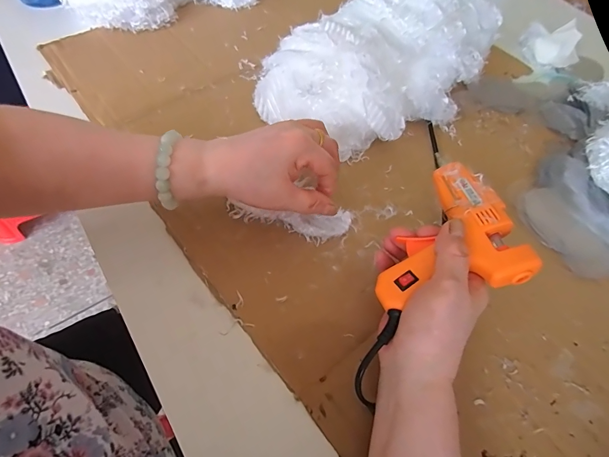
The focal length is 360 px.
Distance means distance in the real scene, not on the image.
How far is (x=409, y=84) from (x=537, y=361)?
31.3 cm

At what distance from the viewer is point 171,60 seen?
471mm

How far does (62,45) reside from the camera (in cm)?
48.3

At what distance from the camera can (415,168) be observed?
40.4 cm

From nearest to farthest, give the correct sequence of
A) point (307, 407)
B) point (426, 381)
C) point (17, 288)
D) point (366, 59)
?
1. point (426, 381)
2. point (307, 407)
3. point (366, 59)
4. point (17, 288)

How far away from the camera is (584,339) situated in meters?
0.314

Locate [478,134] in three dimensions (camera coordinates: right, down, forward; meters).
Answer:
(0.220, -0.118, 0.450)

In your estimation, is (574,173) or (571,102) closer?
(574,173)

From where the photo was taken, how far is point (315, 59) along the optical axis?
0.389 meters

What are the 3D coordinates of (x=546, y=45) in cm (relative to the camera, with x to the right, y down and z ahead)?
(36.6, -27.8, 54.1)

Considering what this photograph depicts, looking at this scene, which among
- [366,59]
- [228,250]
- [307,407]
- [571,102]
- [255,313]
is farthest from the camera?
[571,102]

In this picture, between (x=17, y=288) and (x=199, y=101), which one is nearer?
(x=199, y=101)

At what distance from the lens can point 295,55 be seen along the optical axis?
0.400 metres

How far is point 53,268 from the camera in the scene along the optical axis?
114.9 centimetres

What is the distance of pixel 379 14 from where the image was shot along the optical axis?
44.6cm

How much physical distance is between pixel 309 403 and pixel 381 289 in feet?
0.334

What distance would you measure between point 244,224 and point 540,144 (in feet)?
1.246

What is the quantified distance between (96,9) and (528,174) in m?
0.581

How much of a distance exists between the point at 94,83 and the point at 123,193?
0.255m

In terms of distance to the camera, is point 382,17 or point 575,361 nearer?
point 575,361

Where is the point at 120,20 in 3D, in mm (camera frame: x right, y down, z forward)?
(-249, -281, 482)

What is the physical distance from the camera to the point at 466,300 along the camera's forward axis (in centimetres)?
23.4

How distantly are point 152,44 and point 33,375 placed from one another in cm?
44.2
